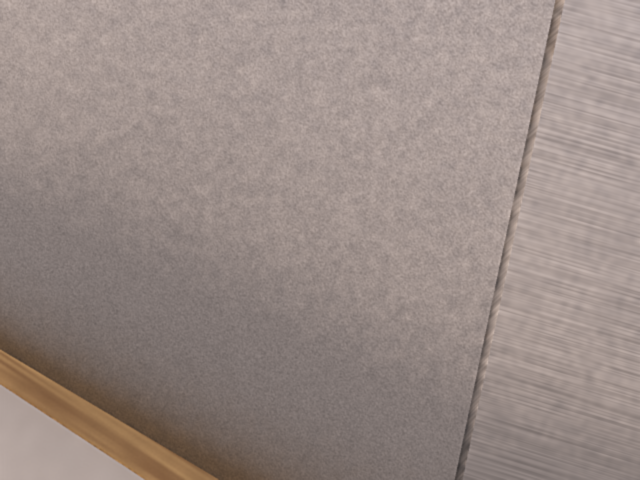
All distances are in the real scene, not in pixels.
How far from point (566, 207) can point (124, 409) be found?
22.4 cm

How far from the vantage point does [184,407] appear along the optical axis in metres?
0.74

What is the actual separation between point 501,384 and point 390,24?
11.2 cm

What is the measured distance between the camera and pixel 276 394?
70.8 centimetres

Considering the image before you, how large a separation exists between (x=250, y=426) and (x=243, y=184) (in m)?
0.10

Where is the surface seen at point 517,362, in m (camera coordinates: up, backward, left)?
(-0.035, -0.632, -0.057)

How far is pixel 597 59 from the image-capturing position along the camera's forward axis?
22.20 inches

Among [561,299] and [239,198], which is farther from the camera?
[239,198]

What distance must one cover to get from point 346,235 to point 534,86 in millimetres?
94

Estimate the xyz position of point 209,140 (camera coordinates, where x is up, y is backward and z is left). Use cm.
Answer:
(3.0, -66.9, 3.4)

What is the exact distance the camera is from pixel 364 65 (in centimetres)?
61.7

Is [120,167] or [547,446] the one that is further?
[120,167]

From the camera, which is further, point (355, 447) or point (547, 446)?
point (355, 447)

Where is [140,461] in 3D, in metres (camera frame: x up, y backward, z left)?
(-0.076, -0.750, 0.061)

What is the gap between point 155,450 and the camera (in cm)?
75.5

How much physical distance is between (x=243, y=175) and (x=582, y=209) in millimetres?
121

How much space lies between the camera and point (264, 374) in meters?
0.71

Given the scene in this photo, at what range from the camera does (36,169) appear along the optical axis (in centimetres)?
72.4

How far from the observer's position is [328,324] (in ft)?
2.22

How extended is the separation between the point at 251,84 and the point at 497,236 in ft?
0.29

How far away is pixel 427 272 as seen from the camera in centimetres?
64.1
